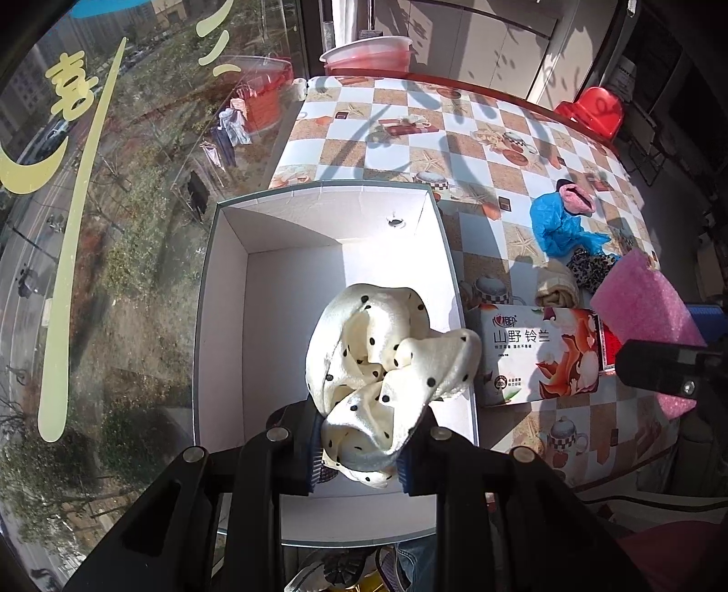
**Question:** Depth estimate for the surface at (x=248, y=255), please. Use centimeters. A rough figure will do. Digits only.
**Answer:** 32

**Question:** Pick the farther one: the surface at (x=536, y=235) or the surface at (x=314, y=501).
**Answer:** surface at (x=536, y=235)

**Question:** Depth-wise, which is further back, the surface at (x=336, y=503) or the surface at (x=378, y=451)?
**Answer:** surface at (x=336, y=503)

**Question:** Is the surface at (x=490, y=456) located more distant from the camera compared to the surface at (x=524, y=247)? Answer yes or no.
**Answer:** no

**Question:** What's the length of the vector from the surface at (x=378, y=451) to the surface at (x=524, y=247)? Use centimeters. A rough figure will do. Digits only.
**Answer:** 36

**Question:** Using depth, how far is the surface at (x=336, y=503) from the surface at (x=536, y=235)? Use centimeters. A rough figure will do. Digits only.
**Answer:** 41

